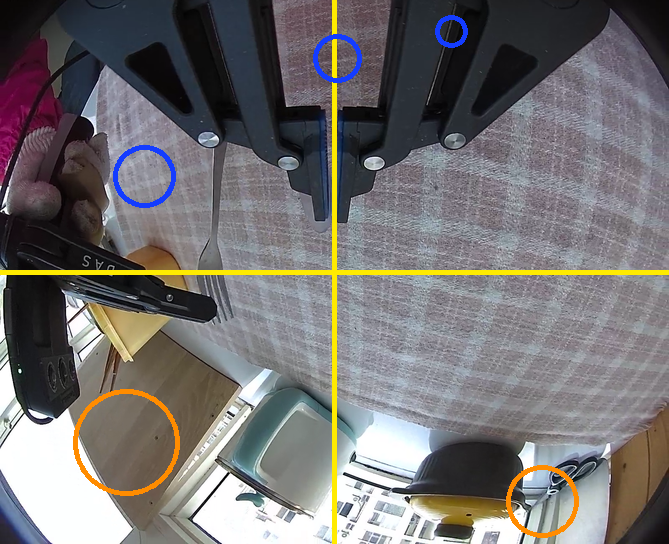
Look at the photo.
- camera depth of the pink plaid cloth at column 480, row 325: 16 cm
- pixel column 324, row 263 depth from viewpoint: 19 cm
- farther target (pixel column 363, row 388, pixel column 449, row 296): Pixel column 363, row 388
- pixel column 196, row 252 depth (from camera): 27 cm
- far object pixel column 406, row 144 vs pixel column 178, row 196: Pixel column 178, row 196
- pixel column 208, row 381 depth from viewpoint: 45 cm
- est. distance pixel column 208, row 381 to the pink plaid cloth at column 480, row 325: 49 cm
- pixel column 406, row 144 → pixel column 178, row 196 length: 27 cm
